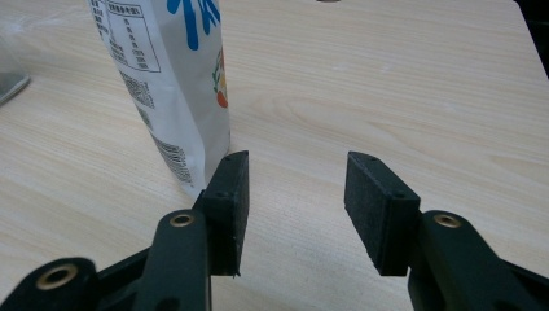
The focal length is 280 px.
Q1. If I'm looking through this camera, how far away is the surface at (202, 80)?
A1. 13.1 cm

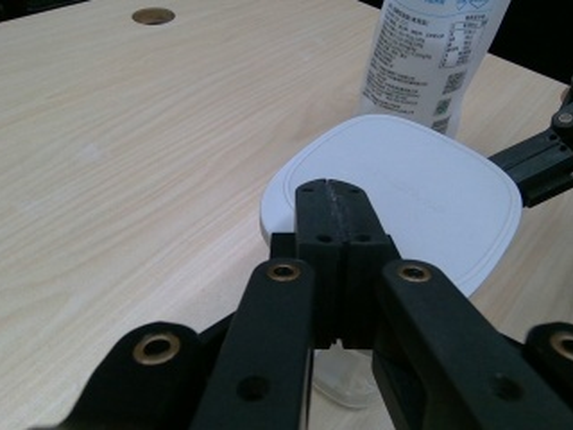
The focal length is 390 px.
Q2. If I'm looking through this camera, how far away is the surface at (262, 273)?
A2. 7.6 cm

